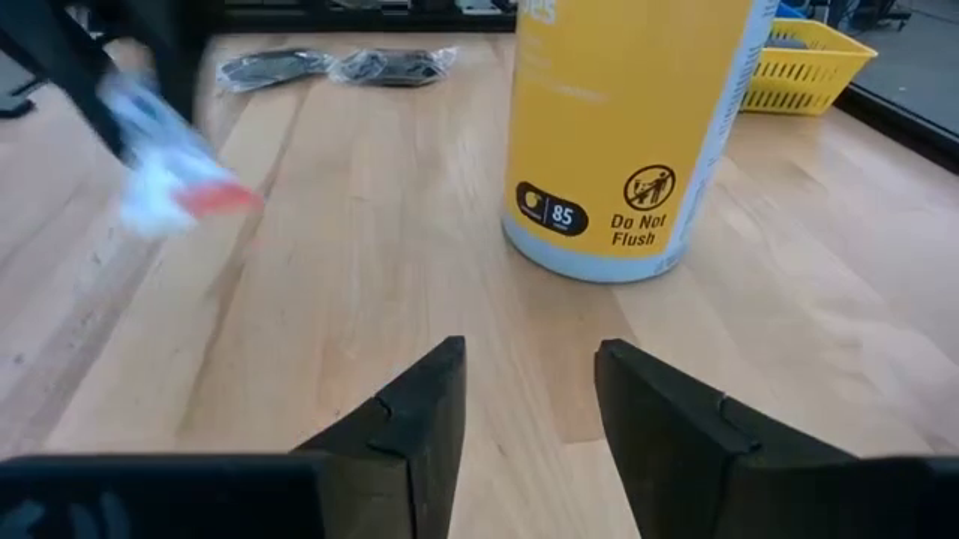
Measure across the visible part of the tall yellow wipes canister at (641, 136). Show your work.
Real size ≈ 9.6 cm
Opposite edges: (511, 127), (724, 143)
Size in the image = √((724 − 511)² + (143 − 127)²) = 214 px
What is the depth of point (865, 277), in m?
0.27
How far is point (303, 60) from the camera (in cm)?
48.2
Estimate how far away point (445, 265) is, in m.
0.26
